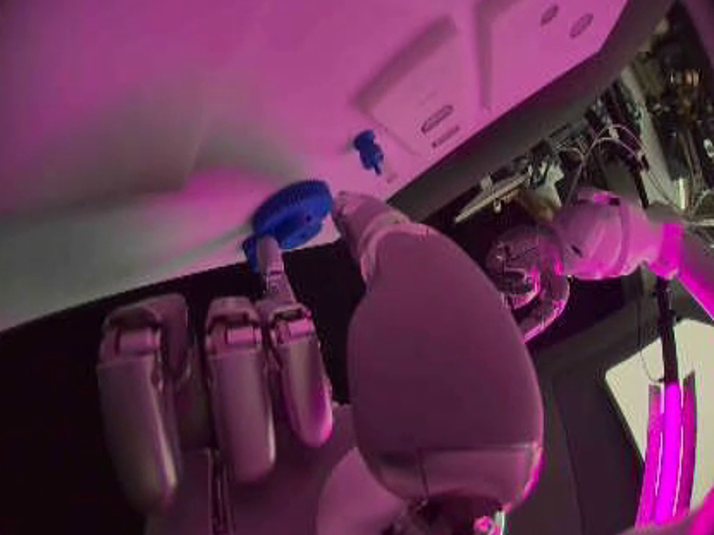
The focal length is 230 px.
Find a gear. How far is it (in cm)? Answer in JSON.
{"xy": [291, 215], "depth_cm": 15.1}
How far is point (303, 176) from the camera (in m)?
0.139
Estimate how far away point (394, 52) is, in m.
0.079
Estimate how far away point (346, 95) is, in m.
0.093
